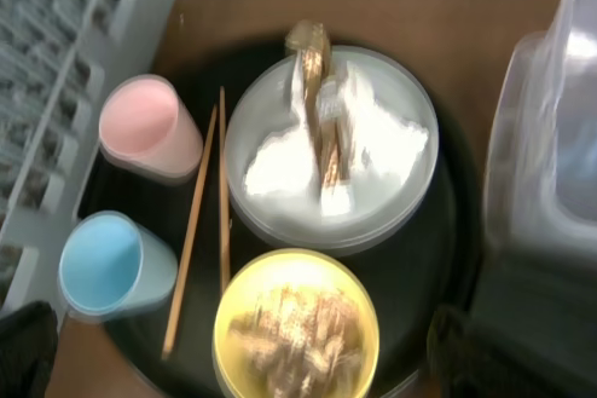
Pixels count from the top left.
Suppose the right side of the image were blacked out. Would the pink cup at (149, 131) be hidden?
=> no
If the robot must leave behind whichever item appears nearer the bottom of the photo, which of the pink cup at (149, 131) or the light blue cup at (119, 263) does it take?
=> the pink cup
